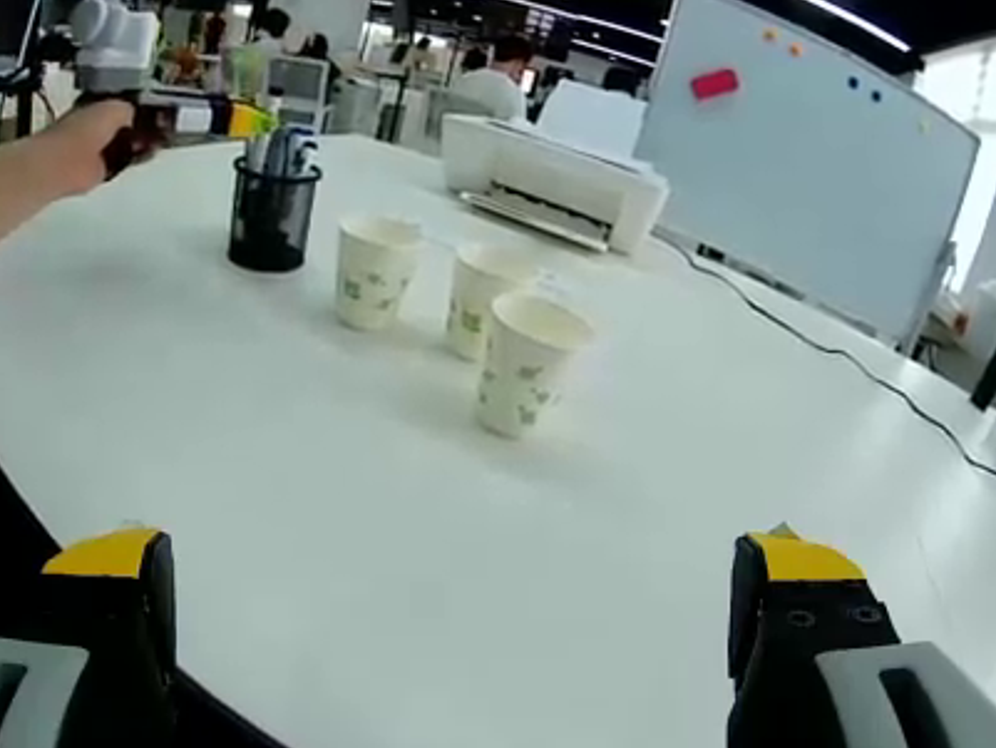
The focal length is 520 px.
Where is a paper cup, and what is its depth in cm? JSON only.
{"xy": [530, 351], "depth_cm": 32.4}
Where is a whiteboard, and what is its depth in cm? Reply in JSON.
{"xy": [823, 175], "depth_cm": 98.2}
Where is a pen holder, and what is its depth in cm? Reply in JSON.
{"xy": [269, 224], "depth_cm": 47.7}
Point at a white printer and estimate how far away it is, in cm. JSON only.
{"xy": [602, 202], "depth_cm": 90.0}
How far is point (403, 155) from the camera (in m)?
1.254
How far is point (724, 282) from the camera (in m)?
0.961
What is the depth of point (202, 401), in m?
0.305
